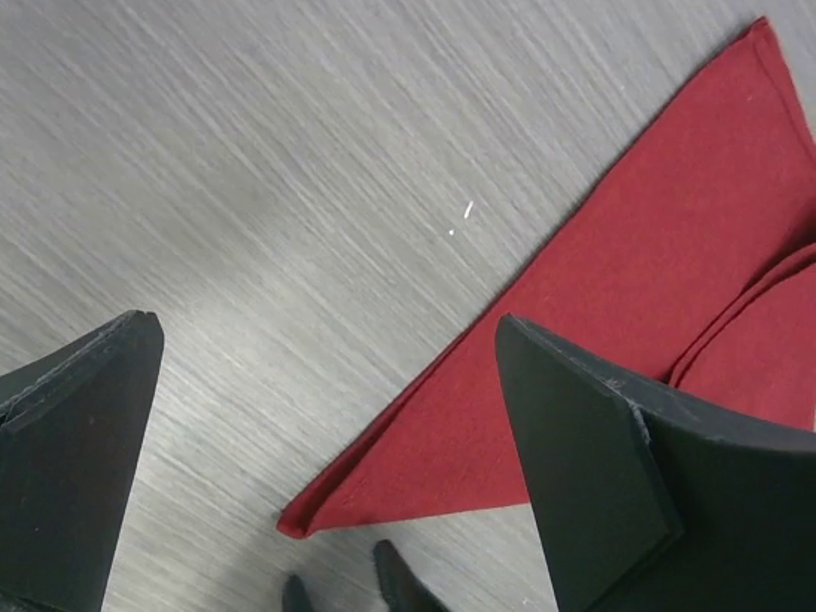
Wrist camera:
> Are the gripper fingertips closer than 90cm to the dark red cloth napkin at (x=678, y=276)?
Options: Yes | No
Yes
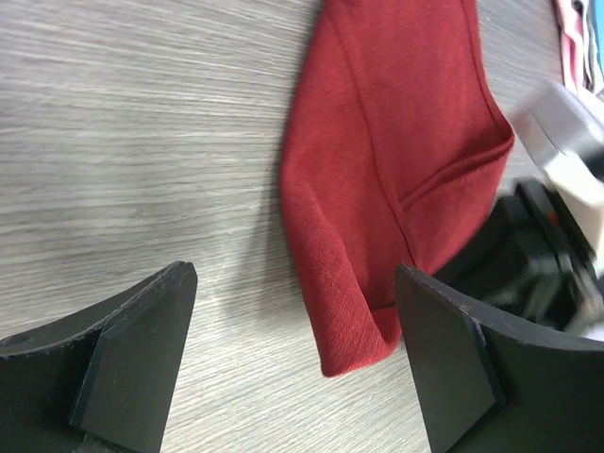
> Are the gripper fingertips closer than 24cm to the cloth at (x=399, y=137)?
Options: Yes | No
Yes
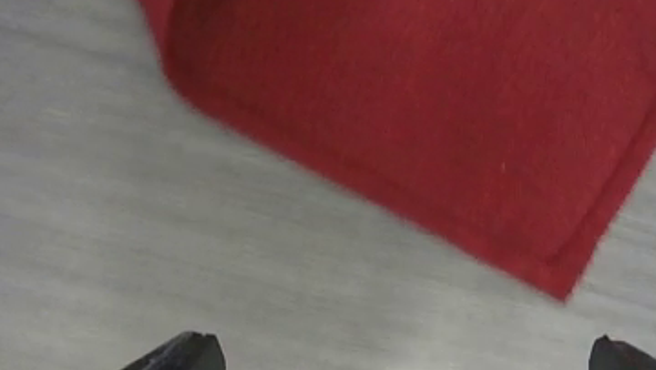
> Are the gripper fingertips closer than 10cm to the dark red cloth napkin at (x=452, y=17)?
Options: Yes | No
No
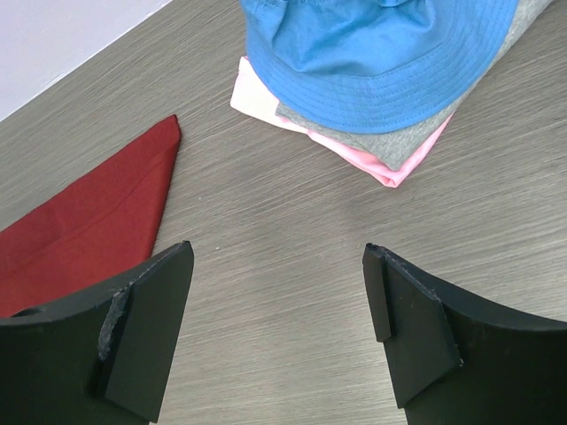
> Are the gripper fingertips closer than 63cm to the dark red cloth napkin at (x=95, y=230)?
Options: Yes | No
Yes
